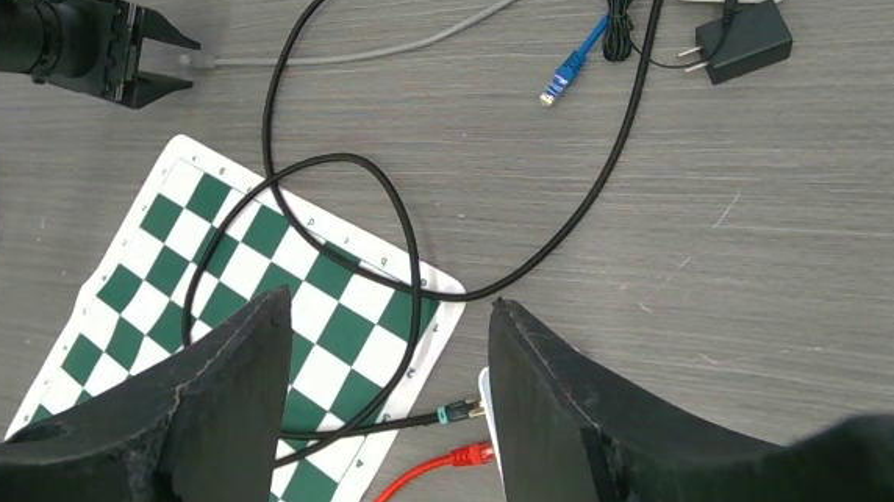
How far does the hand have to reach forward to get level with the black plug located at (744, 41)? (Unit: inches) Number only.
11.3
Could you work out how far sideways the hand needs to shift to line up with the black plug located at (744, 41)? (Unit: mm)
right: 226
